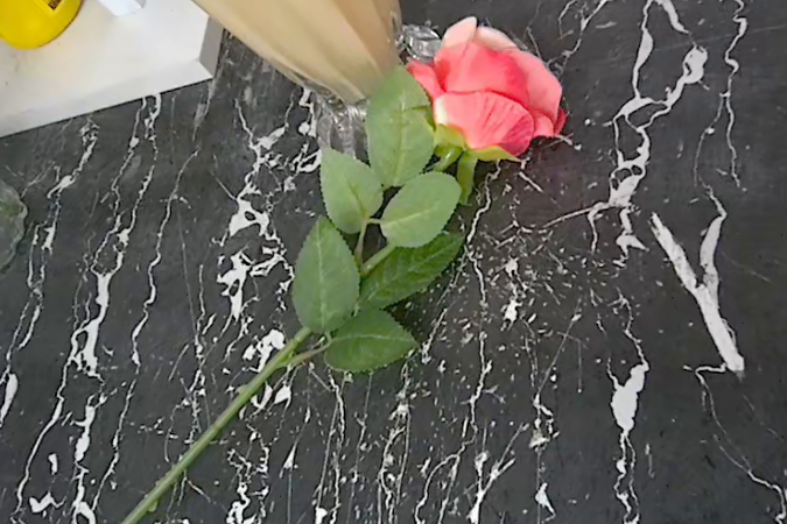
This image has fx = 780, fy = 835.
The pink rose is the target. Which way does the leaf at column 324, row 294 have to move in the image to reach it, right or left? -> right
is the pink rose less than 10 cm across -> yep
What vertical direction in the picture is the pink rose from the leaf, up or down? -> up
